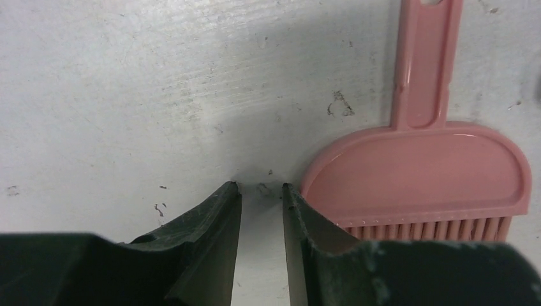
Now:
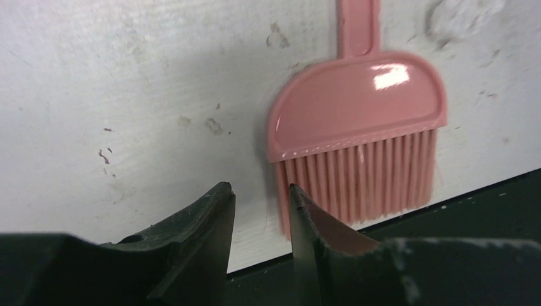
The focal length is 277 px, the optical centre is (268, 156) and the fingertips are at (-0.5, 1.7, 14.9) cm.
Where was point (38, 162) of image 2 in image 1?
[104, 210]
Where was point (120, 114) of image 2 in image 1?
[175, 174]
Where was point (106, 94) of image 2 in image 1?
[163, 156]
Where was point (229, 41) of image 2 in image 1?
[287, 109]
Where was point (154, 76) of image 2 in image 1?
[207, 141]
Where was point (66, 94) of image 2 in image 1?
[129, 155]
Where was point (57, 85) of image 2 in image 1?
[122, 147]
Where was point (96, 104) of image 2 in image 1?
[154, 164]
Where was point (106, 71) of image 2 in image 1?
[164, 136]
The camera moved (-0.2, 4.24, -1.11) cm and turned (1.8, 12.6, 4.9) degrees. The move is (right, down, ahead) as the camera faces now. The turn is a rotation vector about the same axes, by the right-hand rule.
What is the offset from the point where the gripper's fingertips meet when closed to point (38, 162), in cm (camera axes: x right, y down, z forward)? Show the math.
Same point in image 1: (104, 210)
Lens distortion: small
Corrected for the turn = (104, 210) rotated by (-1.8, -12.6, -4.9) degrees = (13, 249)
Parallax in y = 249 - 162 = 87 px
Pixels from centre = 249 - 156 = 93 px
Depth = (focal length × move down - pixels from centre × move ahead) / parallax = (277 × 4.24 - 93 × (-1.11)) / 87 = (1174.48 - (-103.23)) / 87 = 1277.71 / 87 = 14.7 cm
Right of the camera ≈ -12.4 cm
Down from the camera ≈ 0.3 cm
Offset = (right, down, depth) - fingertips = (-12.4, 0.3, 14.7) - (-0.5, 1.7, 14.9) = (-11.9, -1.4, -0.2) cm
If I closed now, would that point be between the fingertips? no
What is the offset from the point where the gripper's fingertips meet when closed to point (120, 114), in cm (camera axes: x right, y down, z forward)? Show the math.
Same point in image 1: (175, 174)
Lens distortion: small
Corrected for the turn = (175, 174) rotated by (-1.8, -12.6, -4.9) degrees = (103, 197)
Parallax in y = 197 - 114 = 83 px
Pixels from centre = 197 - 156 = 41 px
Depth = (focal length × move down - pixels from centre × move ahead) / parallax = (277 × 4.24 - 41 × (-1.11)) / 83 = (1174.48 - (-45.51)) / 83 = 1219.99 / 83 = 14.7 cm
Right of the camera = (x - centre x) × depth / focal length = (120 - 268) × 14.7 / 277 = -7.9 cm
Down from the camera = (y - centre y) × depth / focal length = (114 - 156) × 14.7 / 277 = -2.2 cm
Offset = (right, down, depth) - fingertips = (-7.9, -2.2, 14.7) - (-0.5, 1.7, 14.9) = (-7.4, -3.9, -0.2) cm
If I closed now, would that point be between the fingertips? no
